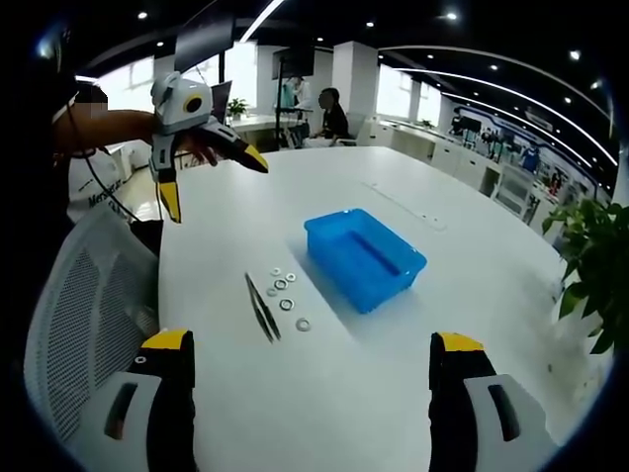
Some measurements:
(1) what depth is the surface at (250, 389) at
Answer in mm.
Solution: 168 mm
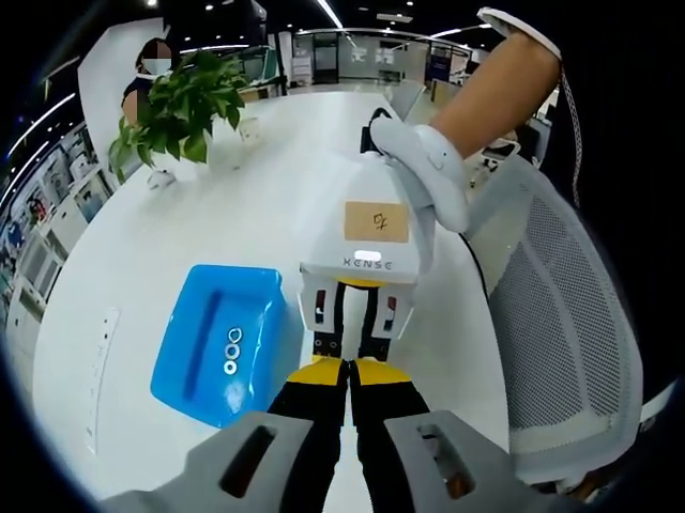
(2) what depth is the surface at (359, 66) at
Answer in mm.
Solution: 4301 mm
